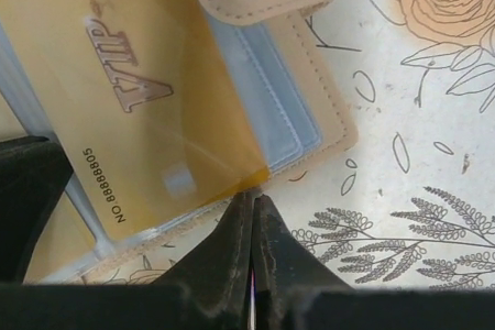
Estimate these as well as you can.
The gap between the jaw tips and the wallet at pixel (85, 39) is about 7.0 centimeters.
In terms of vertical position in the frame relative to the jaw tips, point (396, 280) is further down.
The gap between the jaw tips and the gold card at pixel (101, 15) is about 7.2 centimeters.
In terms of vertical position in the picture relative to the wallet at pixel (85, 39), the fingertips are further down.
